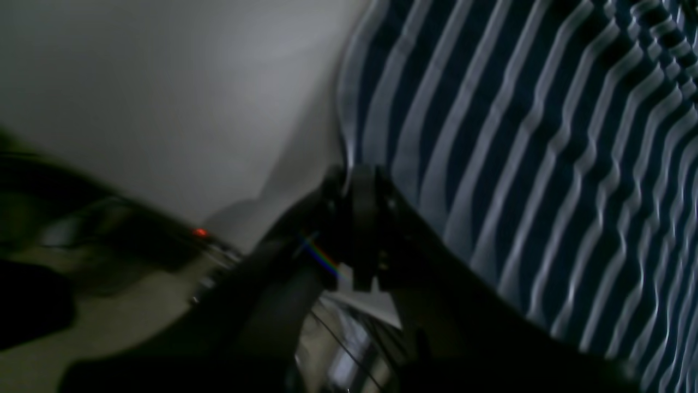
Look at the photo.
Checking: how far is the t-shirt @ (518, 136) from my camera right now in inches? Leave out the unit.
7.8
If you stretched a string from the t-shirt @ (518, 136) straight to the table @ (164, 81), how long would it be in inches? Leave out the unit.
8.6
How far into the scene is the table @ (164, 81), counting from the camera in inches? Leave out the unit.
6.5
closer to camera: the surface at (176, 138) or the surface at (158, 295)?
surface at (176, 138)
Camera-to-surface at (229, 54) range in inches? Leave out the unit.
6.7
